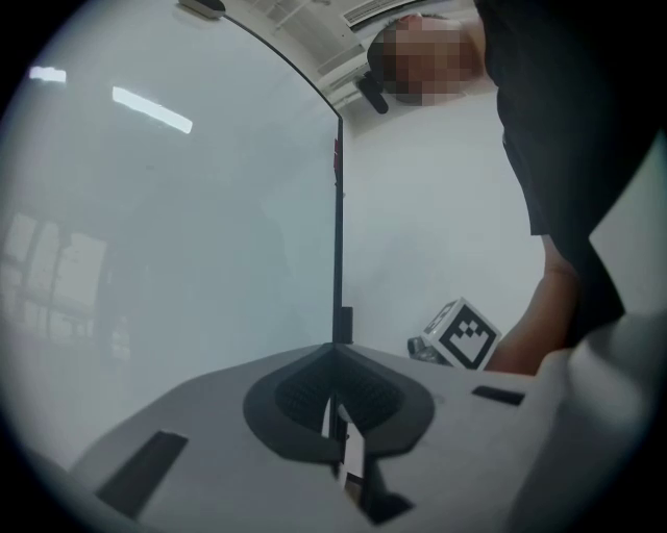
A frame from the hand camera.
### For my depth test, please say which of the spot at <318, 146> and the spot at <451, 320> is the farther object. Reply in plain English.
Between the spot at <318, 146> and the spot at <451, 320>, the object deeper in the scene is the spot at <318, 146>.

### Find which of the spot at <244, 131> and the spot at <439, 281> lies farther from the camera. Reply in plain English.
Of the spot at <244, 131> and the spot at <439, 281>, the more distant from the viewpoint is the spot at <439, 281>.

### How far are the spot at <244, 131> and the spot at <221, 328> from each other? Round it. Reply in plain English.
The Euclidean distance from the spot at <244, 131> to the spot at <221, 328> measures 0.24 m.

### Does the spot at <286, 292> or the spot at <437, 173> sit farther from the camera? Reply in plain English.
Between the spot at <286, 292> and the spot at <437, 173>, the greater distance from the camera belongs to the spot at <437, 173>.

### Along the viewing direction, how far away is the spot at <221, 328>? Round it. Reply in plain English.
The z-distance from the camera to the spot at <221, 328> is 0.12 m.

